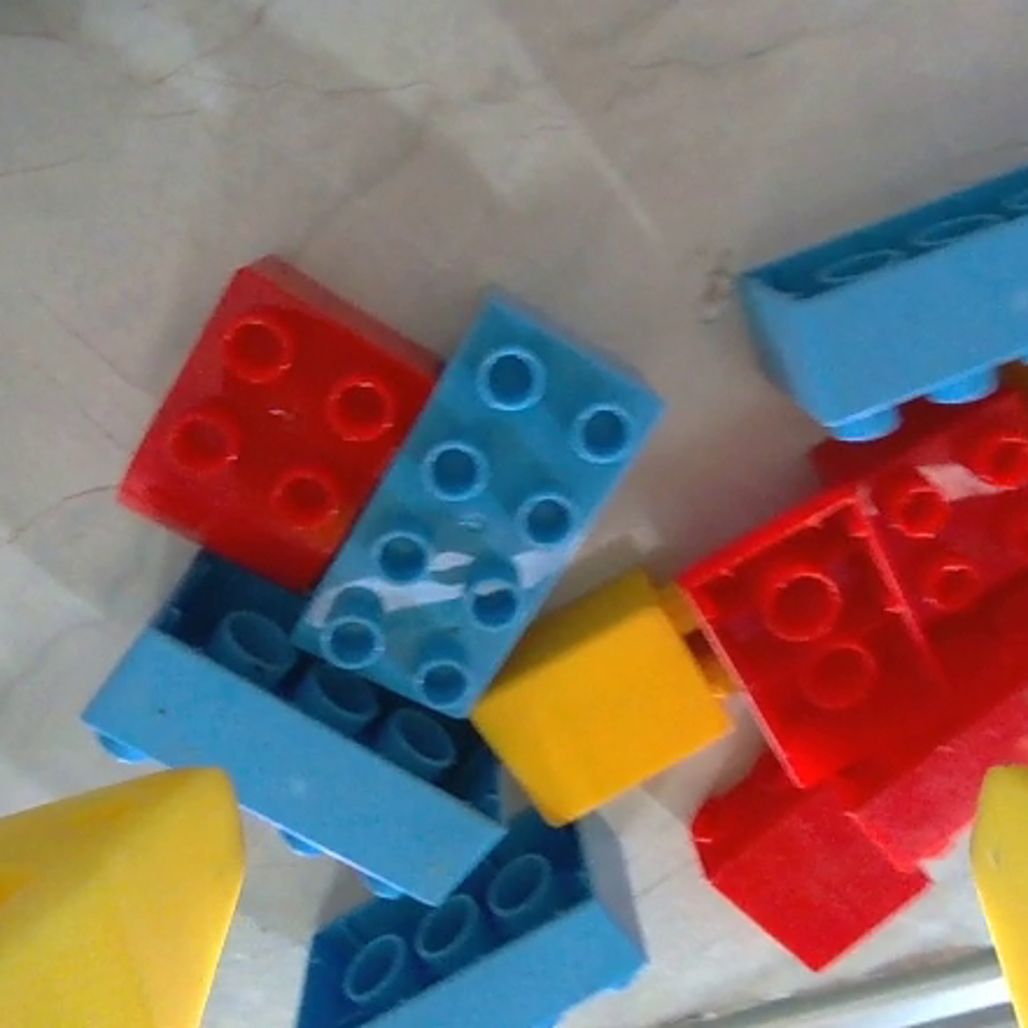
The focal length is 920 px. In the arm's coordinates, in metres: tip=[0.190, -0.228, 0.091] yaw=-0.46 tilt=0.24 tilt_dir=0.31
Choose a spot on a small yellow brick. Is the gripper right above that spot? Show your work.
Small yellow brick: pixel (602, 691)
Where the gripper would land: (545, 595)
Offset right in the image: about 0.010 m
Offset up in the image: about -0.021 m
Image right, in the arm's axes = (cos(yaw), sin(yaw)) = (cos(-0.46), sin(-0.46)) = (0.896, -0.444)
Image up, in the arm's axes = (-sin(yaw), cos(yaw)) = (0.444, 0.896)
Move = offset right * image right + offset up * image up = 0.010 * (0.896, -0.444) + (-0.021) * (0.444, 0.896) = (0.000, -0.023) m
New position = tip + move = (0.190, -0.228) + (0.000, -0.023) = (0.190, -0.251) m
Length of the move = sqrt(0.000^2 + (-0.023)^2) = 0.023 m
Lined up (within 0.02 m)? 0.023 >= 0.02, so no
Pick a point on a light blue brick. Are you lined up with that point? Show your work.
Light blue brick: pixel (479, 504)
Where the gripper would land: (545, 595)
Offset right in the image: about -0.010 m
Offset up in the image: about 0.015 m
Image right, in the arm's axes = (cos(yaw), sin(yaw)) = (cos(-0.46), sin(-0.46)) = (0.896, -0.444)
Image up, in the arm's axes = (-sin(yaw), cos(yaw)) = (0.444, 0.896)
Move = offset right * image right + offset up * image up = -0.010 * (0.896, -0.444) + 0.015 * (0.444, 0.896) = (-0.002, 0.018) m
New position = tip + move = (0.190, -0.228) + (-0.002, 0.018) = (0.188, -0.210) m
Length of the move = sqrt((-0.002)^2 + 0.018^2) = 0.018 m
Lined up (within 0.02 m)? 0.018 < 0.02, so yes
